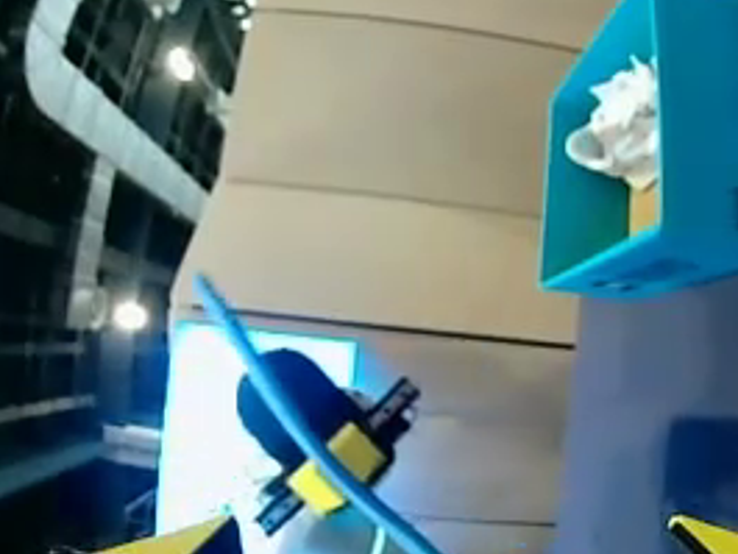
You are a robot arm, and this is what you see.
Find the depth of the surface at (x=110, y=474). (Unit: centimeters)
About 585.2 centimeters from the camera.
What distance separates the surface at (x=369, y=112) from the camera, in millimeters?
Its depth is about 2470 millimeters.
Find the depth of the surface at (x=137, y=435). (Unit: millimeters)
It's 5917 millimeters away.
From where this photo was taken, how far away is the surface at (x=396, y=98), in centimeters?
Its depth is about 246.7 centimeters.
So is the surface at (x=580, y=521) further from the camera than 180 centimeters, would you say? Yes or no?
no
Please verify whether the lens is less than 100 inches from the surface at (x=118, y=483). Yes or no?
no
